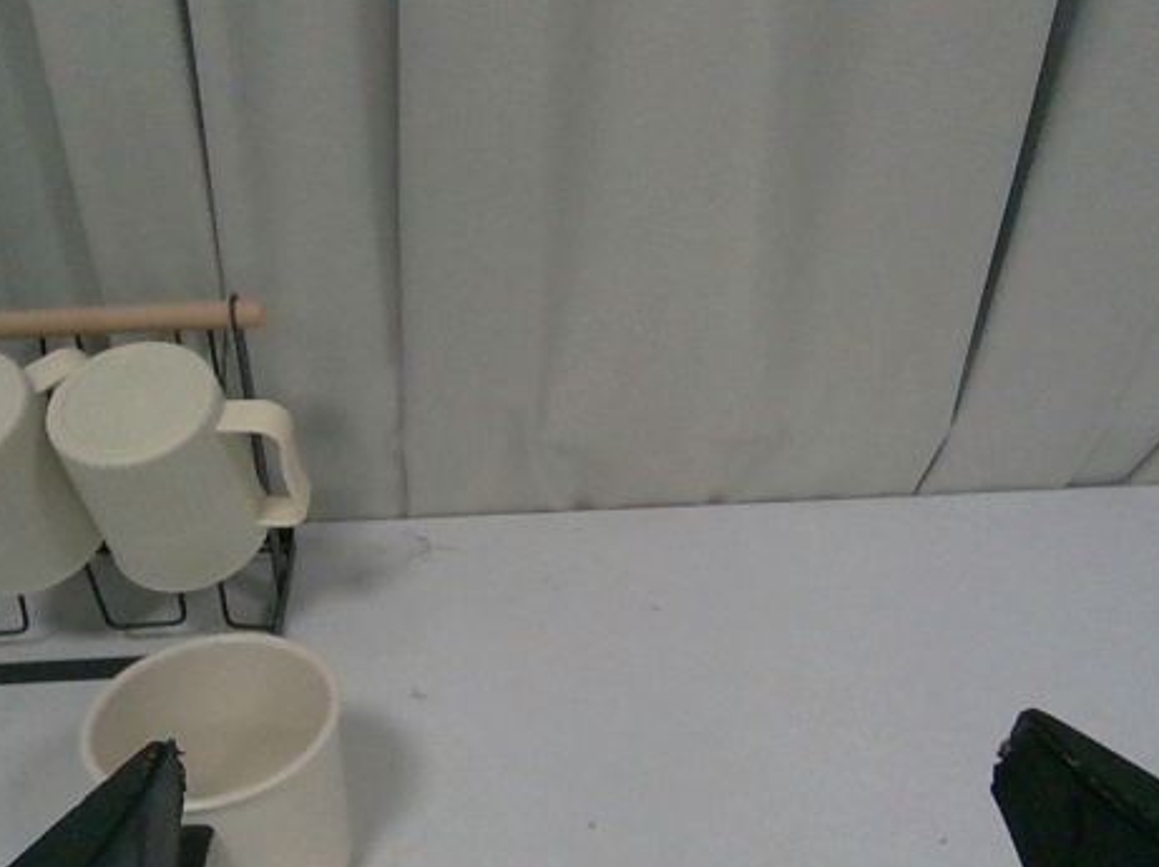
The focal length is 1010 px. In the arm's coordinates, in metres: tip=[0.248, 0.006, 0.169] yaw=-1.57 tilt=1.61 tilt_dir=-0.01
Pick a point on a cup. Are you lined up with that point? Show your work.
Cup: pixel (247, 699)
Spot straight below the gripper: below the picture
Error right in the picture ≈ -0.106 m
Error up in the picture ≈ 0.260 m
Picture right, in the arm's axes = (cos(yaw), sin(yaw)) = (cos(-1.57), sin(-1.57)) = (0.001, -1.000)
Picture up, in the arm's axes = (-sin(yaw), cos(yaw)) = (1.000, 0.001)
Move = error right × picture right + error up × picture up = -0.106 × (0.001, -1.000) + 0.260 × (1.000, 0.001) = (0.260, 0.106) m
Target = tip + move = (0.248, 0.006) + (0.260, 0.106) = (0.508, 0.112) m
Length of the move = √(0.260² + 0.106²) = 0.281 m
Lined up (within 0.02 m)? 0.281 ≥ 0.02, so no
